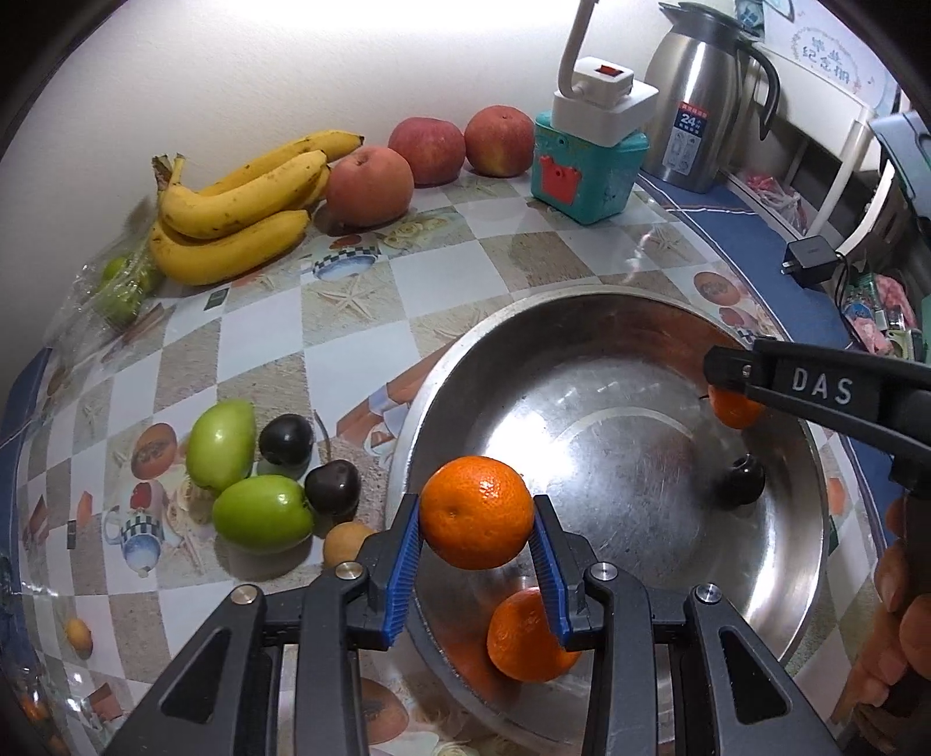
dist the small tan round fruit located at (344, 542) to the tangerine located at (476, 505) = 7 centimetres.
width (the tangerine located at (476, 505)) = 3 centimetres.
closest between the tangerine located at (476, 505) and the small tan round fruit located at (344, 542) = The tangerine.
